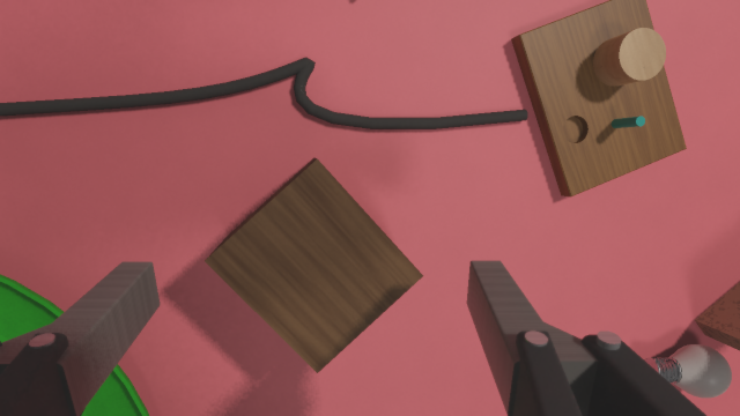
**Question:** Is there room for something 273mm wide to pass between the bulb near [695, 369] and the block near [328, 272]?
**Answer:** no

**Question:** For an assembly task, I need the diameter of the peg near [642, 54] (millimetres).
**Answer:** 21mm

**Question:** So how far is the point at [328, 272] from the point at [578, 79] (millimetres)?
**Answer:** 142mm

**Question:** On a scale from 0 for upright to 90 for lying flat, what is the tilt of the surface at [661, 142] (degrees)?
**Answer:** 90°

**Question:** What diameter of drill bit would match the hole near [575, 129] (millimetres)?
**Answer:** 12mm

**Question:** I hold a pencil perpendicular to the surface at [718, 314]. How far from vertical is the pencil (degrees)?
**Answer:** 90°

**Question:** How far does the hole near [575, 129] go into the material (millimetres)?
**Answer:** 4mm

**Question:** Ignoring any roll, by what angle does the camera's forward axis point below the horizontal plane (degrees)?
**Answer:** 80°

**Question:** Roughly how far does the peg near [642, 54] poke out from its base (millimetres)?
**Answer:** 18mm

